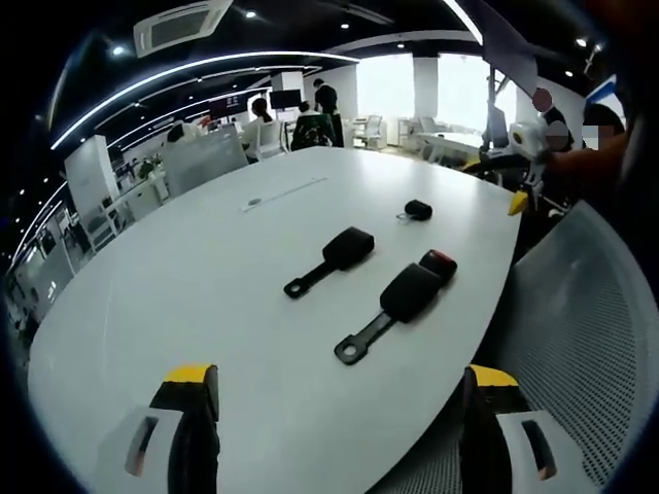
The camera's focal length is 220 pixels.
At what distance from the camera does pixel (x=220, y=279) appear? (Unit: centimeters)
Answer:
32.7 cm
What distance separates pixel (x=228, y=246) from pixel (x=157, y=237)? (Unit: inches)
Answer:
13.6 in
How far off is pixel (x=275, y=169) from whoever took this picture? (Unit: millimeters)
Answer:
824 mm
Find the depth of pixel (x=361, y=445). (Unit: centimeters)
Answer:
14.5 cm
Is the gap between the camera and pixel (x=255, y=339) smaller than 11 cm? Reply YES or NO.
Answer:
NO
